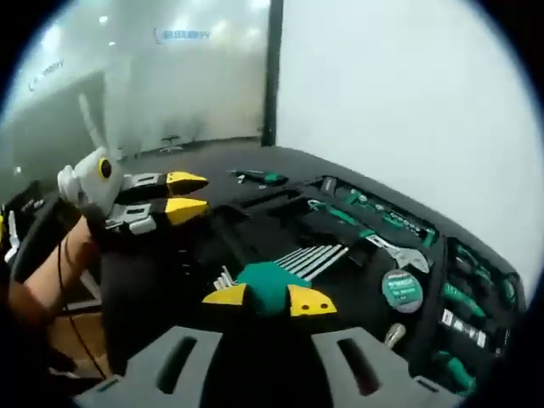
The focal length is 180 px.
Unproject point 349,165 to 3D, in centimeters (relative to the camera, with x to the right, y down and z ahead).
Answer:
(27.8, -13.3, 57.6)

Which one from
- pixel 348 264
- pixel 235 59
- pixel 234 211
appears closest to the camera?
pixel 348 264

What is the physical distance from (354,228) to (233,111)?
74.2cm

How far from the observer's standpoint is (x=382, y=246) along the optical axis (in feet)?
0.606

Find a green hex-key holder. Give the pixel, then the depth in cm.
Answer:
(270, 283), 12.8 cm

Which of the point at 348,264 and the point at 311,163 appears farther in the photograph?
the point at 311,163

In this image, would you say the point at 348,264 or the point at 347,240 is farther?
the point at 347,240

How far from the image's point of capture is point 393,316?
10.4 cm

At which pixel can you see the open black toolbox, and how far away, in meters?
(255, 223), 0.217 meters

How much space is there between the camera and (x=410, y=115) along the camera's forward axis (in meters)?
0.345

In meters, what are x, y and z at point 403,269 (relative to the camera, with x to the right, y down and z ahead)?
(0.147, 0.074, 0.148)

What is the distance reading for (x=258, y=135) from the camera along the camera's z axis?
2.772 feet

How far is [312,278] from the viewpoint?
0.474ft

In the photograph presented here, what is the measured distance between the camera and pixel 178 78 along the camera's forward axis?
1.812 ft

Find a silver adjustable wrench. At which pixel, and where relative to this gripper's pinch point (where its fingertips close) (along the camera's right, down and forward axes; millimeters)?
(398, 252), offset (144, 5, 45)

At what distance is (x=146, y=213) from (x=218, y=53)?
0.793 metres

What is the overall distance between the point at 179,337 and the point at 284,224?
0.177 m

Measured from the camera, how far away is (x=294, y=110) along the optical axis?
703 mm

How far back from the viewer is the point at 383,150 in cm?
45.7

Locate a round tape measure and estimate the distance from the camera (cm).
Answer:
(400, 289), 12.5 cm

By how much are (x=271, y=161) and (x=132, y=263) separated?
19.62 inches
